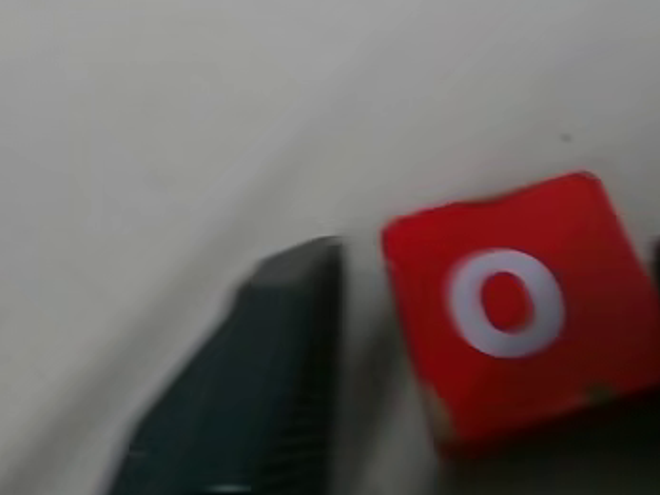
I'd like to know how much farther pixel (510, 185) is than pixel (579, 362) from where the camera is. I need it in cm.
by 2.2 cm
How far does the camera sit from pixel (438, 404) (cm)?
Roughly 8.7 cm from the viewpoint.
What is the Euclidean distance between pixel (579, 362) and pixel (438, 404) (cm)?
The distance is about 1.7 cm.
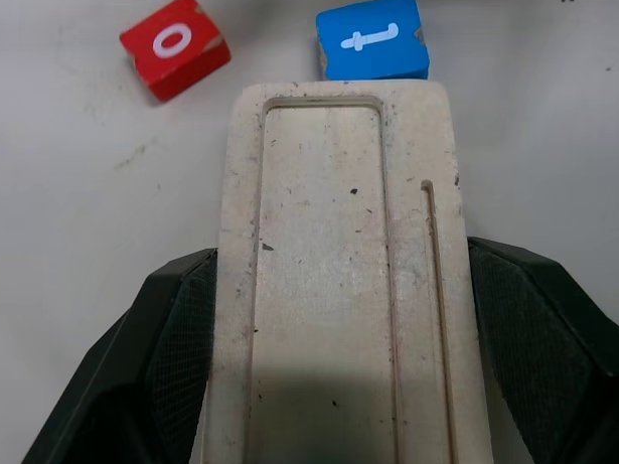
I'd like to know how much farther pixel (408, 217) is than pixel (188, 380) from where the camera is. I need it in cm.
by 2.1 cm
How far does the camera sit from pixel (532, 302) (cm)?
Roughly 6.9 cm from the viewpoint.
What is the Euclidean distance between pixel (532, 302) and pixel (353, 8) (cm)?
The distance is about 10.4 cm.
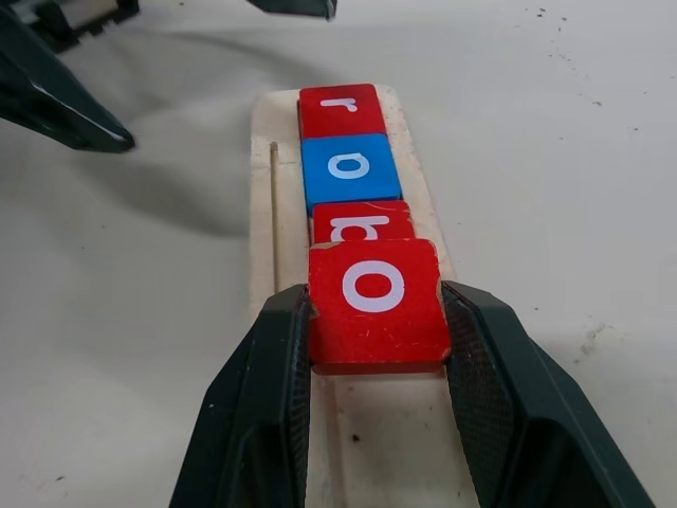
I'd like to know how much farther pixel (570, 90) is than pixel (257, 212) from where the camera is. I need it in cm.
by 4.2 cm
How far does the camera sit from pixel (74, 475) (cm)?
Roughly 10.2 cm from the viewpoint.
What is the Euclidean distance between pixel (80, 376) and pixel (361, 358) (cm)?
The distance is about 8.3 cm.
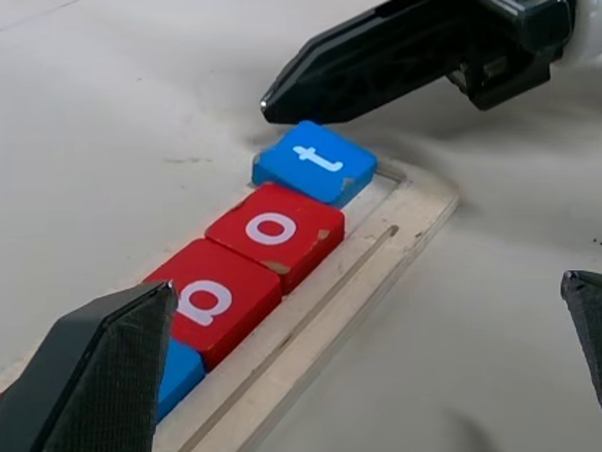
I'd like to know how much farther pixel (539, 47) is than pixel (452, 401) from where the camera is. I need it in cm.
by 2.5 cm
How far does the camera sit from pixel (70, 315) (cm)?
Roughly 8.0 cm from the viewpoint.
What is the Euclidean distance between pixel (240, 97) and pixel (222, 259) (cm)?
The distance is about 11.8 cm.
